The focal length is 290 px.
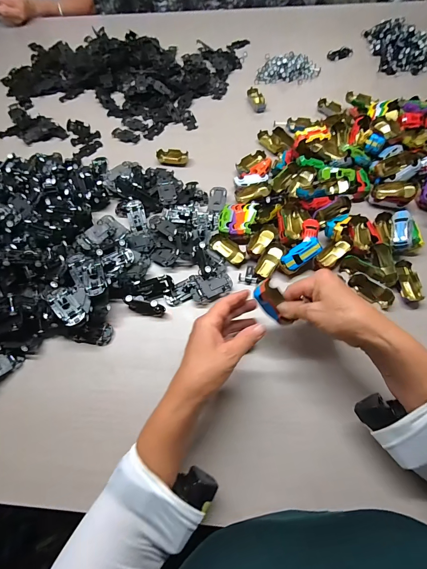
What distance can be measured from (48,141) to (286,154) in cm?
52.1

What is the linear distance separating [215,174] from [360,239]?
287mm

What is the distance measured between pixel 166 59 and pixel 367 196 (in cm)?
61.4

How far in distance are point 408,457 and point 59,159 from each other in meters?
0.706

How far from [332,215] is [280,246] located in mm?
118

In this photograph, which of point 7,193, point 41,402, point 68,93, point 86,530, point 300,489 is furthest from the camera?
point 68,93

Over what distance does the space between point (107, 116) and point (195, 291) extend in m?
0.500

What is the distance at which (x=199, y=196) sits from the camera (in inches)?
20.95

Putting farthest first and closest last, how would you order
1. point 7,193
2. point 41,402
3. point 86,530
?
point 7,193
point 41,402
point 86,530

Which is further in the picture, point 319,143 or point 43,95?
point 43,95

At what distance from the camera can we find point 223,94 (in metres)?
0.680

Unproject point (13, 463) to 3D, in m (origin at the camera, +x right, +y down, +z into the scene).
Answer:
(-0.302, 0.271, 0.436)

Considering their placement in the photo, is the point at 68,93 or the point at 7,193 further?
the point at 68,93

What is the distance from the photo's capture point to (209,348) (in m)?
0.316

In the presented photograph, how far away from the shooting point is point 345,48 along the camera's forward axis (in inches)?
28.12

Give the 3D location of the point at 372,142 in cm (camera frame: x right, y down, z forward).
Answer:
(28.2, -25.0, 51.1)

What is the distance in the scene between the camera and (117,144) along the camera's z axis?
2.035 ft

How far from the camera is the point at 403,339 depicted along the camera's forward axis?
286 millimetres

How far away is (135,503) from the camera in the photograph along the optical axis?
27.2 cm

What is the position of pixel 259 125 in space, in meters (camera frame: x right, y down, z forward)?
(0.099, -0.341, 0.618)

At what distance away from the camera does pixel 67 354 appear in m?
0.425

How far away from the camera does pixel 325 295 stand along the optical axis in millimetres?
319

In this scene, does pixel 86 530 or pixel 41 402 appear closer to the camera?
pixel 86 530
